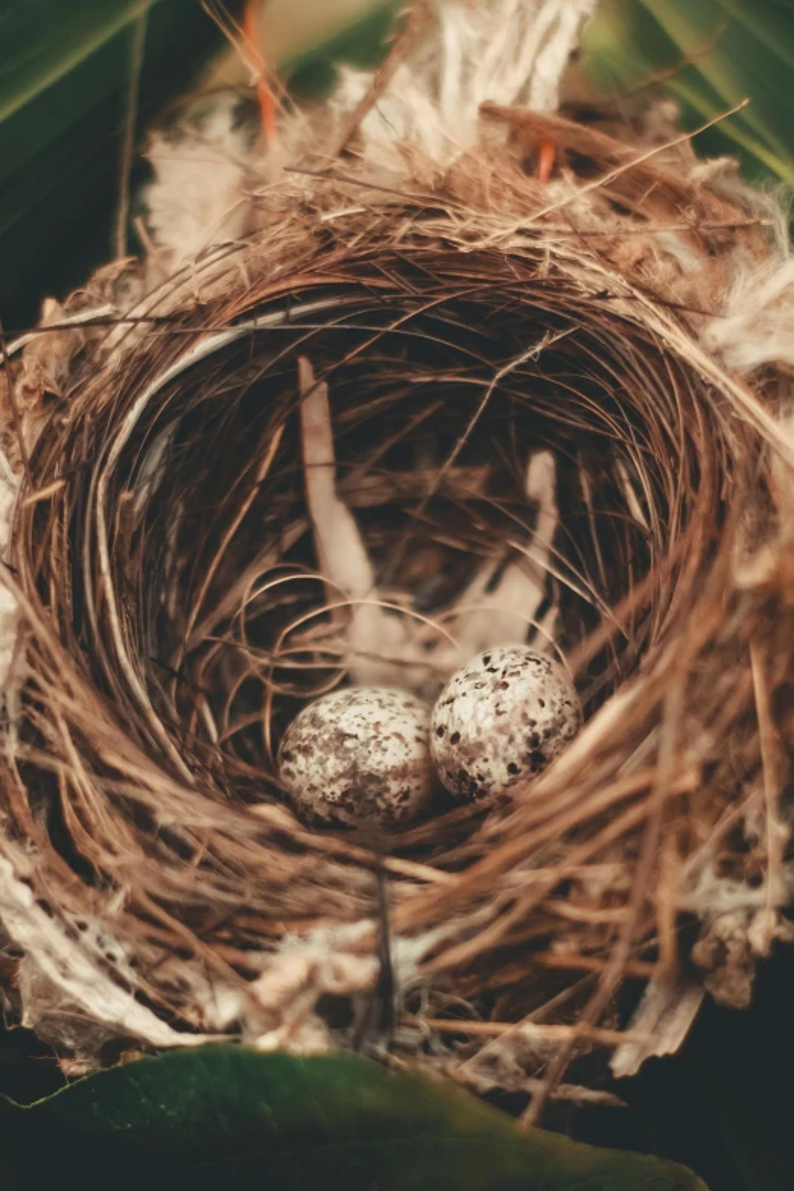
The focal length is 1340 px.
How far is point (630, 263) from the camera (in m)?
0.136
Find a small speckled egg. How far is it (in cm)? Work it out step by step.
Location: (502, 721)
Endpoints: (446, 787), (555, 662)
Size in the image = √((555 - 446)² + (787 - 662)²) = 166 px
True size ≈ 1.7 cm
Distance from the camera = focal length × true size / size in the image = 1340 × 1.7 / 166 = 13.7 cm
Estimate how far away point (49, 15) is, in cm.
14.8
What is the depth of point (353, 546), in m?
0.161
